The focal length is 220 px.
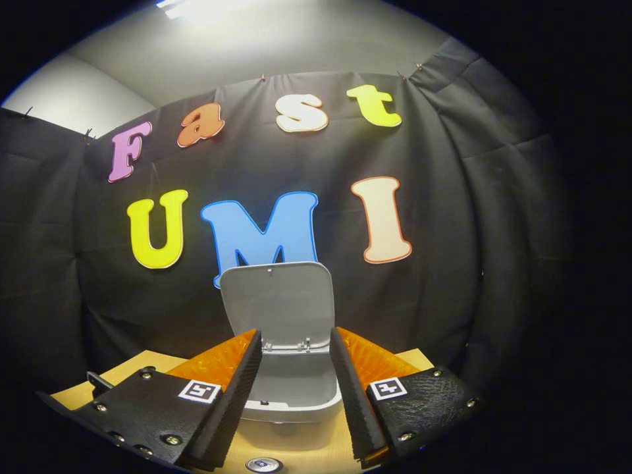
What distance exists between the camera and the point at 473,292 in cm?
62.6

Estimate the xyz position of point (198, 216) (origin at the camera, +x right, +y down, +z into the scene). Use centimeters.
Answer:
(-36.3, -7.3, 58.4)

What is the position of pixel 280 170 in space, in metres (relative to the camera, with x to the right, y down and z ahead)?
(-0.104, -0.229, 0.611)

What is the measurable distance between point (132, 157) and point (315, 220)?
0.82m

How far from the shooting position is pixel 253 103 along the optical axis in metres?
0.62

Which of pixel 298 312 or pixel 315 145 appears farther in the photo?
pixel 315 145

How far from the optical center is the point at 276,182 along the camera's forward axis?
1.993 feet

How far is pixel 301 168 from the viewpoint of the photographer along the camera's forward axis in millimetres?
616

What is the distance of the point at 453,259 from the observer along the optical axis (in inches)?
24.86

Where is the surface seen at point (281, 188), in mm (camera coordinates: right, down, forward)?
(-100, -163, 607)

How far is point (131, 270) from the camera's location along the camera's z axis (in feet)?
1.79

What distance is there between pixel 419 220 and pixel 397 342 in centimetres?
47.8

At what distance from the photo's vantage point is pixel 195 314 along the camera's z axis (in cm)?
56.4

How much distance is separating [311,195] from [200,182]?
1.193ft

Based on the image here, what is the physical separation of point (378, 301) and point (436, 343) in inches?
14.14

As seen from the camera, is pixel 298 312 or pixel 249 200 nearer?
pixel 298 312

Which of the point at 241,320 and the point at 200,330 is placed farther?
the point at 200,330

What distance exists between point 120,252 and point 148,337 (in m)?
0.39

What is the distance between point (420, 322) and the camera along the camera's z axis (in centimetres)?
62.4

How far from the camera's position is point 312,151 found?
0.62m

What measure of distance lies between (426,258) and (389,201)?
24.4 centimetres
